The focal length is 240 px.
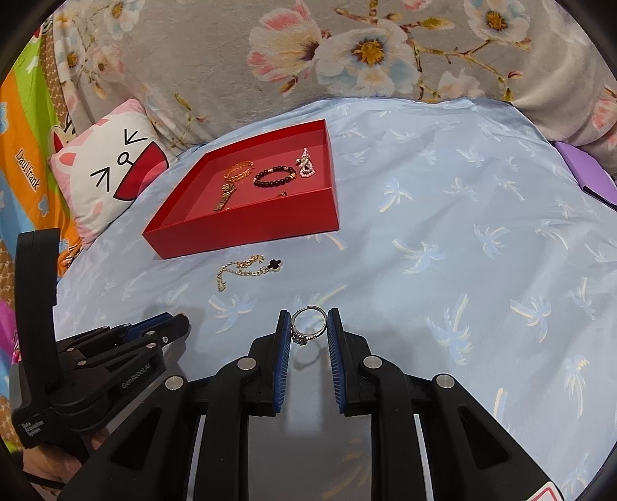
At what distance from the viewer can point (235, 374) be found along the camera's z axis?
7.1 centimetres

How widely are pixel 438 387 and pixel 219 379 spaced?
0.239 ft

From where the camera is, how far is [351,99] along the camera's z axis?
0.446 meters

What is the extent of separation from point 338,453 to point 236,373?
3.75 inches

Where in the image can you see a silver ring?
[309,322]

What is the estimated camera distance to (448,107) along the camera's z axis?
0.374m

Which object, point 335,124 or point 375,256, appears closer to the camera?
point 375,256

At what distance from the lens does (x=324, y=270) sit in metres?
0.209

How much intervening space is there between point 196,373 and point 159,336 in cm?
4.7

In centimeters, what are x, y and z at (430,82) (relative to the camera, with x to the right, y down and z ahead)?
(26.7, -39.3, 37.0)

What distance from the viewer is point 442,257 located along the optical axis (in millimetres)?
185

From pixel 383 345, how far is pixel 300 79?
1.786 ft

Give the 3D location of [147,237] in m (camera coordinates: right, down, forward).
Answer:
(-0.206, -0.027, 0.253)

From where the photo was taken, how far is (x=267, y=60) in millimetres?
384

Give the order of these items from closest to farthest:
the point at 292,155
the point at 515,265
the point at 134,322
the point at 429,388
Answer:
the point at 429,388, the point at 515,265, the point at 134,322, the point at 292,155

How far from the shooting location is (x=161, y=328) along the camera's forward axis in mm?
152

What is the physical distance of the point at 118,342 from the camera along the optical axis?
0.140 meters

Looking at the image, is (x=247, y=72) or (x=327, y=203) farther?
(x=247, y=72)
